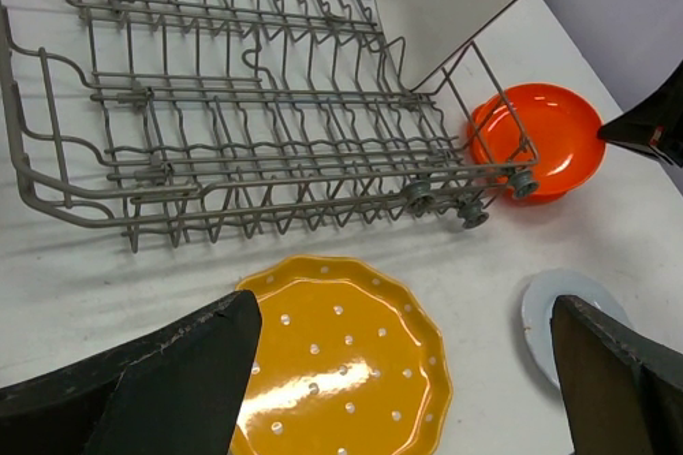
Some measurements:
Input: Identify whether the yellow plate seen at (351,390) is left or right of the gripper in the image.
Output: Left, I think.
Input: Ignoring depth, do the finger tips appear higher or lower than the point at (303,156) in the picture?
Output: In the picture, the finger tips appear lower than the point at (303,156).
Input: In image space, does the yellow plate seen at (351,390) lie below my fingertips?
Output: Yes.
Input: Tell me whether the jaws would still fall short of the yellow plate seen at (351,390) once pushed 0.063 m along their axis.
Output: yes
